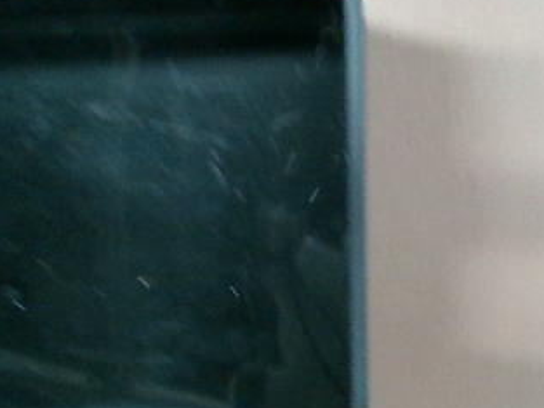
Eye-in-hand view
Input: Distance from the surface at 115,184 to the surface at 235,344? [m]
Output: about 0.081 m
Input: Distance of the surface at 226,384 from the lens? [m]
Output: about 0.286 m
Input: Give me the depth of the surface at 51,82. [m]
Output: about 0.281 m
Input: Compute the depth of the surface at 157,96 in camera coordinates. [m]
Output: about 0.273 m
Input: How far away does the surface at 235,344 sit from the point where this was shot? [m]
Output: about 0.282 m
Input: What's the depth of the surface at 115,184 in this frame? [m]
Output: about 0.282 m
